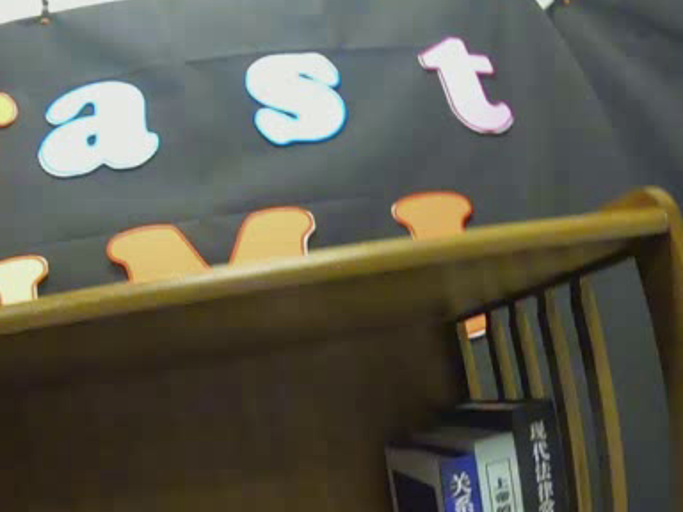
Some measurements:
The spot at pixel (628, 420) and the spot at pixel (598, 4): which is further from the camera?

spot at pixel (598, 4)

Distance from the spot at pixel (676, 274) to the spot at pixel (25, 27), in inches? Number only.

58.4

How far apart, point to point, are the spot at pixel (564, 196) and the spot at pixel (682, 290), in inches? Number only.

41.4

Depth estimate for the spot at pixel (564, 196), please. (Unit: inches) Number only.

50.2

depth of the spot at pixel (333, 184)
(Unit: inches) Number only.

45.4

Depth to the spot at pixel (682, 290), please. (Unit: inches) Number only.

11.4

